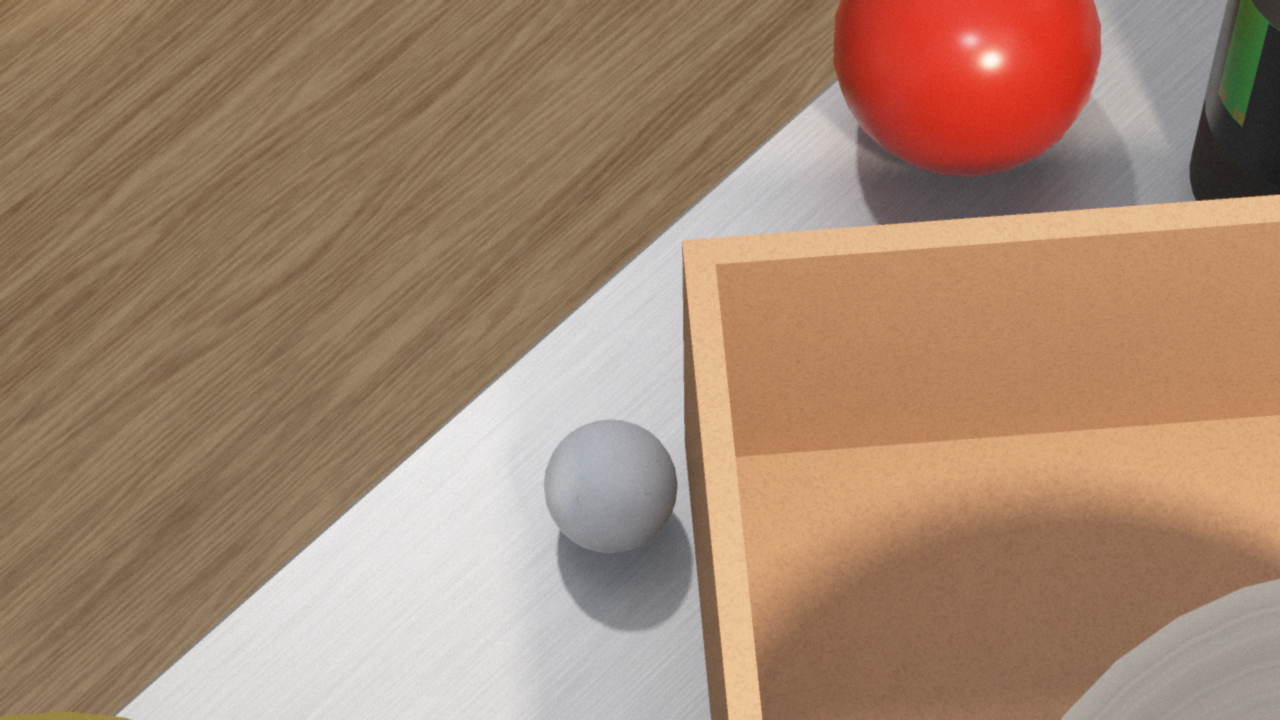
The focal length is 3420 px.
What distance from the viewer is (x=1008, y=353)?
997 millimetres

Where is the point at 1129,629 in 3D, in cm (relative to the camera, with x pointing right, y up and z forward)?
(14.5, -8.0, 101.2)

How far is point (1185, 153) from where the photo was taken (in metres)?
1.095

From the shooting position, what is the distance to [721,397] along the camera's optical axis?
919 mm

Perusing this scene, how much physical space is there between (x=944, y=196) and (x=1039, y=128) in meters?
0.052

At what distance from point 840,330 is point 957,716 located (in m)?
0.120

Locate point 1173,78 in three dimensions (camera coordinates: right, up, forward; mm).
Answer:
(173, 91, 1108)

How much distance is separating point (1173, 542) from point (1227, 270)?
0.101 meters

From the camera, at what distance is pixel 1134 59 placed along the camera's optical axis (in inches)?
43.79

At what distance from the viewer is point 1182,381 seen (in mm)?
1021

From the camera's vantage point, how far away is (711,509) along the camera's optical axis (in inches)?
35.54

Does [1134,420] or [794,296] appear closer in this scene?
[794,296]

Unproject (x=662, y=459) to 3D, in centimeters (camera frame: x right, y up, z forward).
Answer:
(0.7, -2.9, 100.9)

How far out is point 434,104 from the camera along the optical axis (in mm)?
2188

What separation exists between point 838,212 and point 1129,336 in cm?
12.8

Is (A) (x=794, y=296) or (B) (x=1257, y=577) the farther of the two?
(B) (x=1257, y=577)

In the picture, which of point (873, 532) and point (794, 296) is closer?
point (794, 296)

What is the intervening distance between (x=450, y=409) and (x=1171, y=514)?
3.566 feet

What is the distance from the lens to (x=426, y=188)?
7.078 ft

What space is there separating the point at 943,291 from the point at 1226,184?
0.141 meters

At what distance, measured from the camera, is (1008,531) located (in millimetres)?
1028
